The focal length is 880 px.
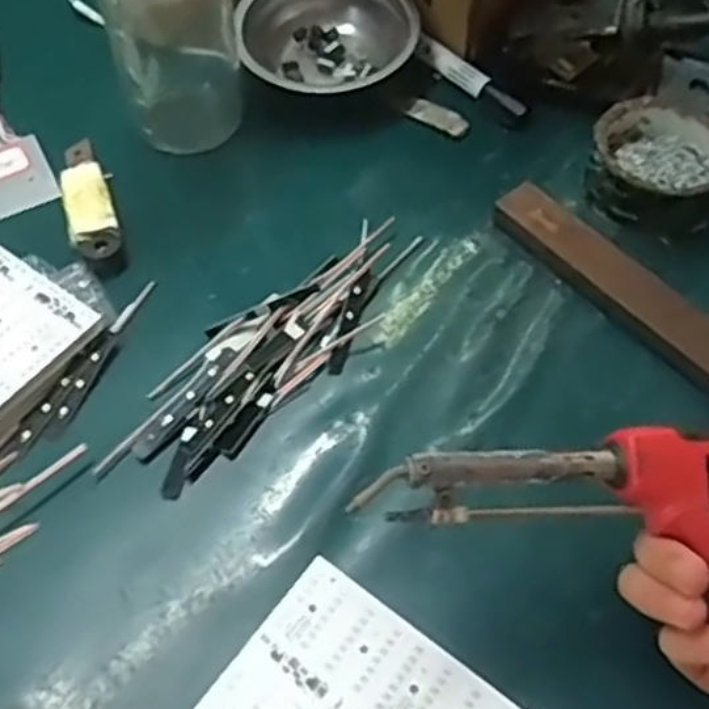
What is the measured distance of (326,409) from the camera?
477 mm

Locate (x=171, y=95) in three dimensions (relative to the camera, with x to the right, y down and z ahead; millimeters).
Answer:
(-131, -186, 614)

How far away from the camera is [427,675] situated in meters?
0.40

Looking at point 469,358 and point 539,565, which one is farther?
point 469,358

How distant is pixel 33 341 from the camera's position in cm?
47.2

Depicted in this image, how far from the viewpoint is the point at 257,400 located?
0.47 meters

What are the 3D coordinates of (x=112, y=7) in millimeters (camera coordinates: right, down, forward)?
(-141, -202, 494)

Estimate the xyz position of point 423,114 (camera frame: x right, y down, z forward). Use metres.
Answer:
(0.048, -0.167, 0.600)

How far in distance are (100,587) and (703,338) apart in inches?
13.15

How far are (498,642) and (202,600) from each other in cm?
13.7

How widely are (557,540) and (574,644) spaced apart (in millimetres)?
45

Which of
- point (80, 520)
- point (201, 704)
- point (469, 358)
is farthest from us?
point (469, 358)

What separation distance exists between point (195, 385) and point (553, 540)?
0.20 m

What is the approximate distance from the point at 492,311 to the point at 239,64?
23.9cm

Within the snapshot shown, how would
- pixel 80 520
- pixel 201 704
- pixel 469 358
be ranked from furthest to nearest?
pixel 469 358
pixel 80 520
pixel 201 704

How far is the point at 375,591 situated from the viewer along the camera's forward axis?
0.42 m

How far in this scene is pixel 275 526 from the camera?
1.435ft

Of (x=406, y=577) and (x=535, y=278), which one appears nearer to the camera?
(x=406, y=577)

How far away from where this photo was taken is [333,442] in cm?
46.5

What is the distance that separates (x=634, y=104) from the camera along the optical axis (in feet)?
1.81

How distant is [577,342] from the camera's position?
0.50 m

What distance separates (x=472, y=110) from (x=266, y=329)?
228mm

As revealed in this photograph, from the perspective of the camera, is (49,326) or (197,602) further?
(49,326)
